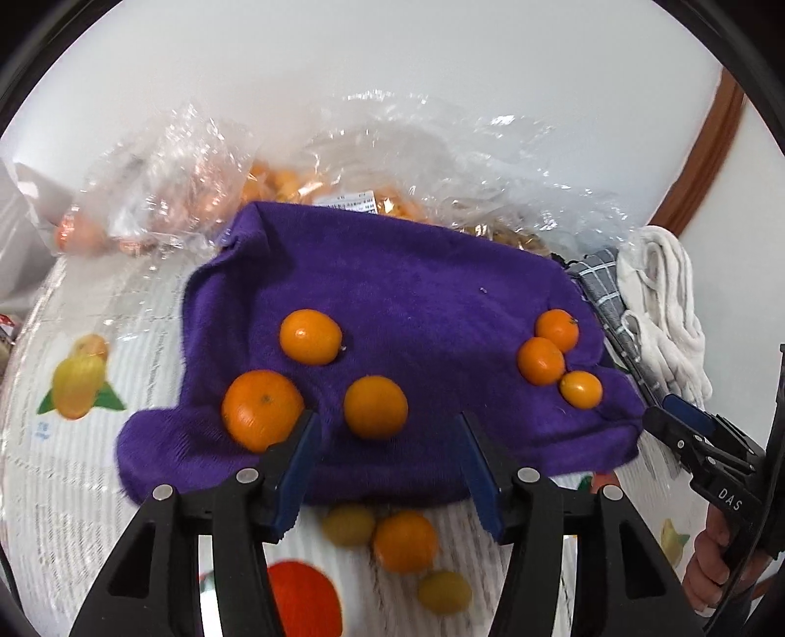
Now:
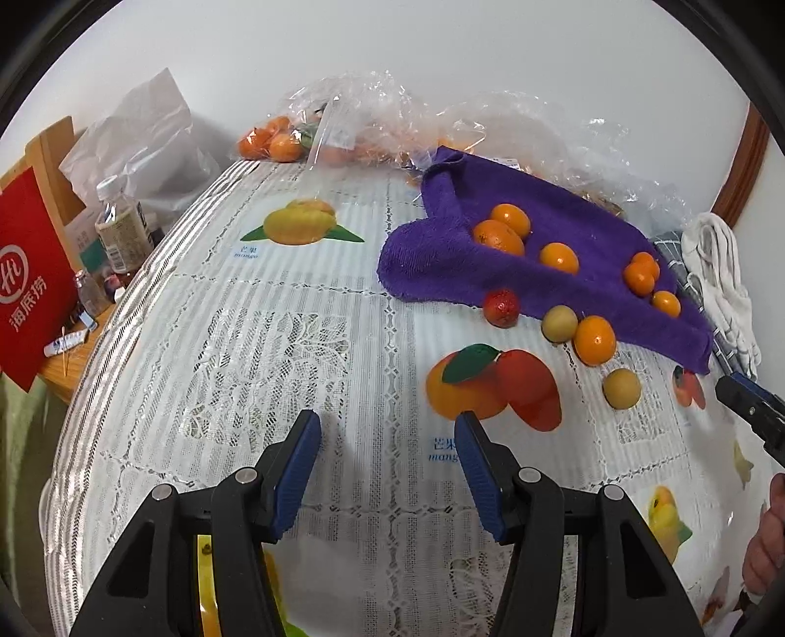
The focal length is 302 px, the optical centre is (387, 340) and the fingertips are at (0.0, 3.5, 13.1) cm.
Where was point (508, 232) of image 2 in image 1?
[270, 397]
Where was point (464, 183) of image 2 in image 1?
[282, 251]
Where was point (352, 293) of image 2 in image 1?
[113, 495]
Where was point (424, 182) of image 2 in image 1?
[187, 299]
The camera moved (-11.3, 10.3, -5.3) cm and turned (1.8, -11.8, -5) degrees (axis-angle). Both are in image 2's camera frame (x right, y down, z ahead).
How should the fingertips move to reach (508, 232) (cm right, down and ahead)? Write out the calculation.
Same point in image 1: (270, 397)
Lens distortion: too large to triangulate
Depth by eye ≈ 18.7 cm
Right of the camera ≈ 8.3 cm
Down from the camera ≈ -7.4 cm
Offset = (right, down, depth) - fingertips = (8.3, -7.4, 18.7) - (0.0, 3.5, 13.1) = (8.3, -10.9, 5.6) cm
Between the fingers? no
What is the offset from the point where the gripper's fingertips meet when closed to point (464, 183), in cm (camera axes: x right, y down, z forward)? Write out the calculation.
Same point in image 1: (282, 251)
Lens distortion: too large to triangulate
Depth by eye ≈ 28.6 cm
Right of the camera ≈ 8.2 cm
Down from the camera ≈ -16.9 cm
Offset = (right, down, depth) - fingertips = (8.2, -16.9, 28.6) - (0.0, 3.5, 13.1) = (8.2, -20.4, 15.5) cm
Between the fingers? no
